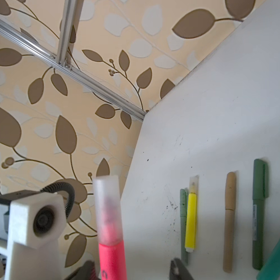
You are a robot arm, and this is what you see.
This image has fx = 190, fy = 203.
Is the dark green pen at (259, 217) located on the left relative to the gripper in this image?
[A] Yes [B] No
[B]
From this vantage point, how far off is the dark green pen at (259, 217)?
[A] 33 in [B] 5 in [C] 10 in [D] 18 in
[C]
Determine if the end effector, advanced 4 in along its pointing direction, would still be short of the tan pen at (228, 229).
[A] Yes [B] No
[A]
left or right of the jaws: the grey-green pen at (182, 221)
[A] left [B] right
[B]
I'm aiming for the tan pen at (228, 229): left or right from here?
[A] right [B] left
[A]
